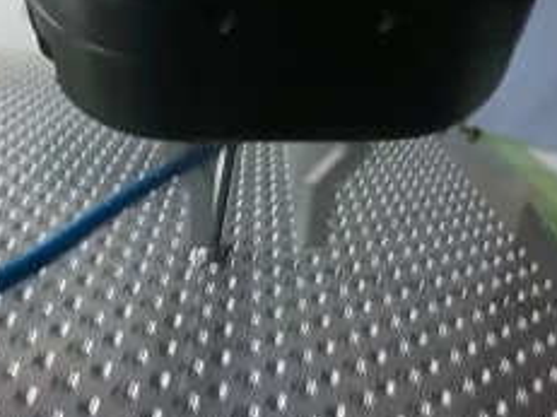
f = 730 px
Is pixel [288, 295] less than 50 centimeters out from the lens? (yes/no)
yes
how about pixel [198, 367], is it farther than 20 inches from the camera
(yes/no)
no
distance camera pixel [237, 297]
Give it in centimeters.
Roughly 31.0 centimeters.
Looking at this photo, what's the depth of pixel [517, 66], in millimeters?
995 millimeters.
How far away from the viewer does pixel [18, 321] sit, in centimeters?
The depth is 25.9 centimeters.
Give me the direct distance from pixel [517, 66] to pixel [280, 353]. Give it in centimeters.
About 81.7 centimeters, straight-line.
